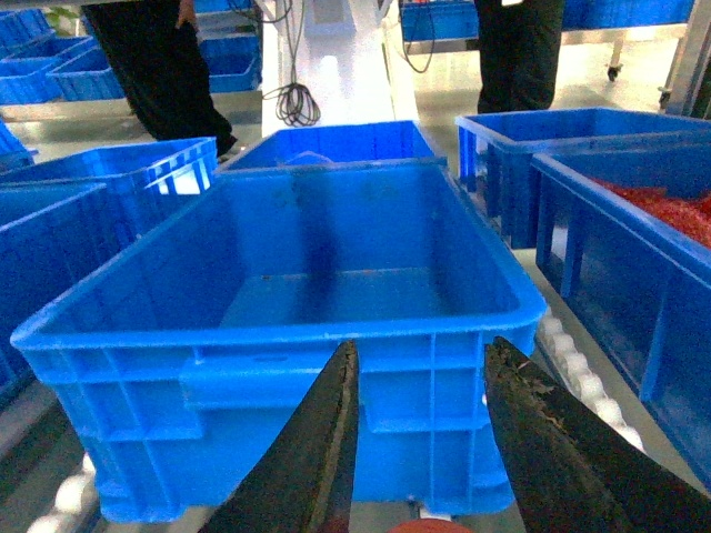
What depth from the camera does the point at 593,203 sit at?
1.462 ft

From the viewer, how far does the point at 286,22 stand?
1.350 meters

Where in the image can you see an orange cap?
(428, 526)

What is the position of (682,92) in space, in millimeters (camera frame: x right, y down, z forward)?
(636, -367, 871)

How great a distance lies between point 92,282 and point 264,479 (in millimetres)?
333

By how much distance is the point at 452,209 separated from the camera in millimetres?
503

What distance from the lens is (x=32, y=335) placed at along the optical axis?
26.5 cm

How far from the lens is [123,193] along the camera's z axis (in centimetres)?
70.5

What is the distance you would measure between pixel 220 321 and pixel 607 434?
0.554 m

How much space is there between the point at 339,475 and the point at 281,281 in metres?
0.610

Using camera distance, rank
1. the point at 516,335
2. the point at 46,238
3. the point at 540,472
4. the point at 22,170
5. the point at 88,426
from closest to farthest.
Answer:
the point at 540,472, the point at 516,335, the point at 88,426, the point at 46,238, the point at 22,170

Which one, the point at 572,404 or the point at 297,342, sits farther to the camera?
the point at 297,342

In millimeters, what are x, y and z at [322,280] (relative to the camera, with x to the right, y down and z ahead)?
(-60, 5, 671)

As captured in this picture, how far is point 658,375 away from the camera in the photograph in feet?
1.227

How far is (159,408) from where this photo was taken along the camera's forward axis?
273 mm

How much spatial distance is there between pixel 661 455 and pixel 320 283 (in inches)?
17.78

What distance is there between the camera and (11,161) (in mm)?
1036

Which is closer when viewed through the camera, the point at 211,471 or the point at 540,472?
the point at 540,472
